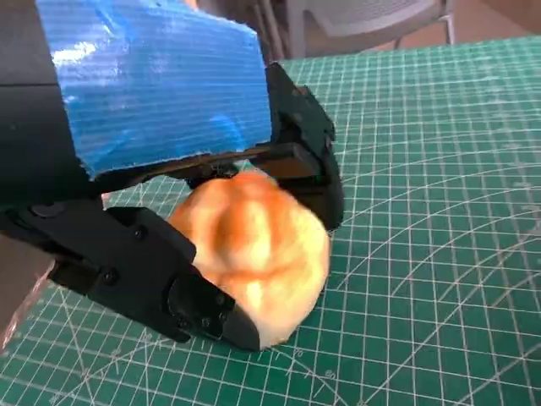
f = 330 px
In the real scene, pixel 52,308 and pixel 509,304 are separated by 23cm, point to point.
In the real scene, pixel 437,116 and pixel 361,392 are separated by 18cm, point to point.
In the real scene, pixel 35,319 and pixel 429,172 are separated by 24cm, point to point.
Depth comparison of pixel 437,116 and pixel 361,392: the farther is pixel 437,116.
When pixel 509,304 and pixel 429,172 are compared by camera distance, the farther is pixel 429,172.
